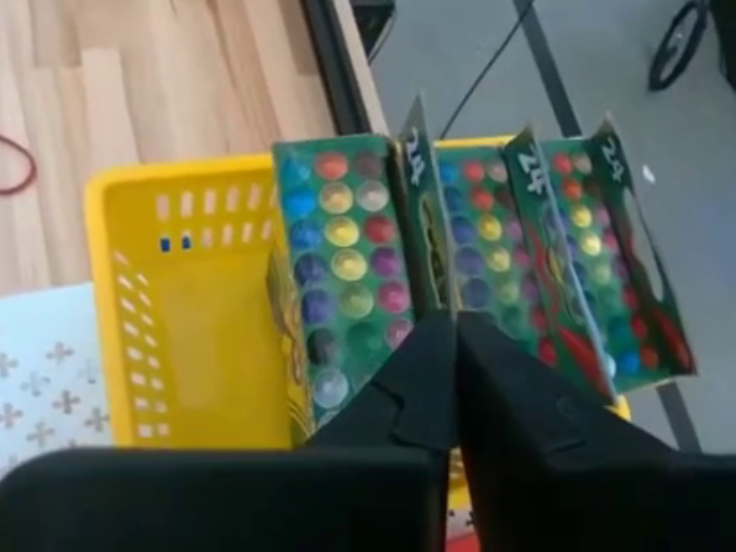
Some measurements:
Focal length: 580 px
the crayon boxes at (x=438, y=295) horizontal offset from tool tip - left: 0.003m
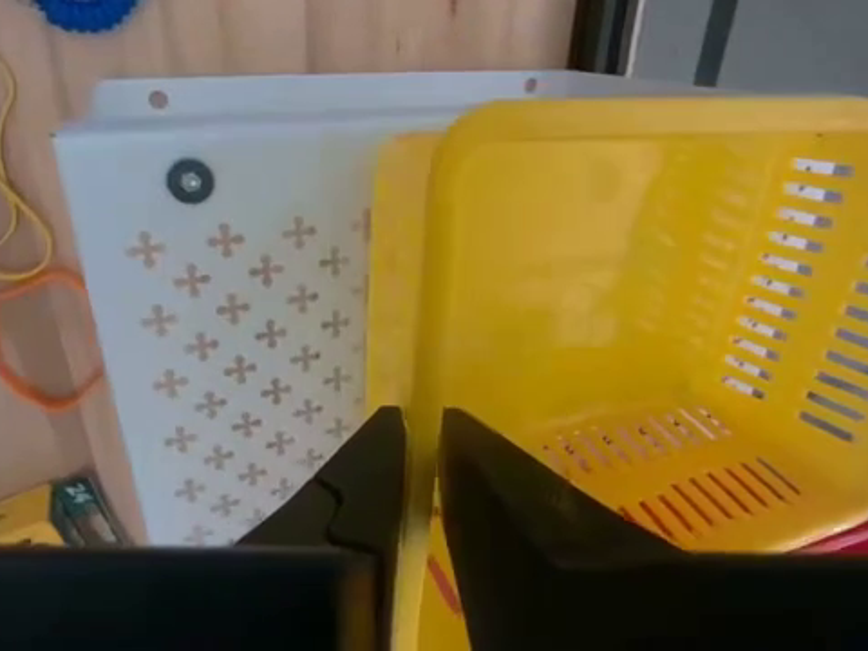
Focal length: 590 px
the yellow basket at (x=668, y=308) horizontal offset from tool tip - right: 0.085m
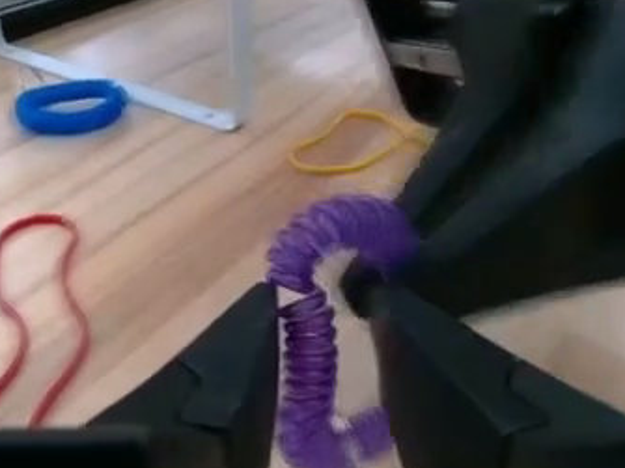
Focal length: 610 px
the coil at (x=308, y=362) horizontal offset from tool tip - left: 0.004m
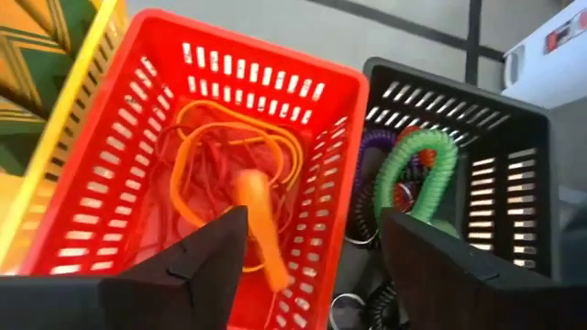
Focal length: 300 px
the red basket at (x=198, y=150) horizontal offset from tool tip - left: 0.066m
